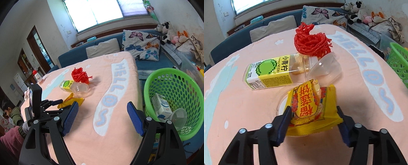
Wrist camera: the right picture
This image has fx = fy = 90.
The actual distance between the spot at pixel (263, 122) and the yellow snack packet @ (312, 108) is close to 104 millimeters.
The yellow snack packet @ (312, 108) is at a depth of 100 millimeters.
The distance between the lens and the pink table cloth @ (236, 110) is 169 millimeters.
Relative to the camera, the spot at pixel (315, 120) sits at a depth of 88 millimeters.
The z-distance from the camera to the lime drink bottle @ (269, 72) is 162 millimeters.
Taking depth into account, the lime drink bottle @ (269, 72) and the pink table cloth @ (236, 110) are 129 millimeters apart.
